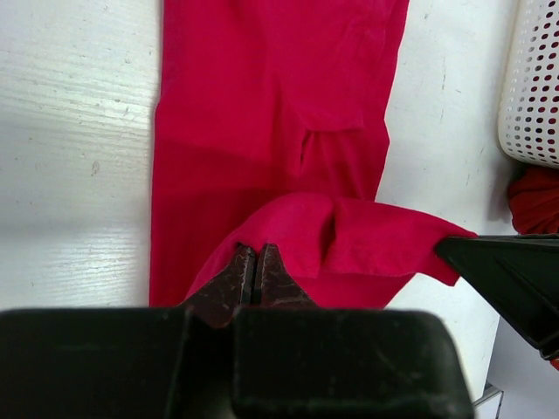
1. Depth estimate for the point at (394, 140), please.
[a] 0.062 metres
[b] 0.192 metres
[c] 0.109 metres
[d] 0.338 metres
d
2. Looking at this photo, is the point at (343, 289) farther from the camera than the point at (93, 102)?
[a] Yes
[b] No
a
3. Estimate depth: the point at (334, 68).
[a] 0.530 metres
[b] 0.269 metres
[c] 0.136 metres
b
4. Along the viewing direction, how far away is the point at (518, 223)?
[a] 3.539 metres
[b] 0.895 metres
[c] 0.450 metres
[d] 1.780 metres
c
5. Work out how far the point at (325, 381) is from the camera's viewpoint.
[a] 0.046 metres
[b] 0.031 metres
b
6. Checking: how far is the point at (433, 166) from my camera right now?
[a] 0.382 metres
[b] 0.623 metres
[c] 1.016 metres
a
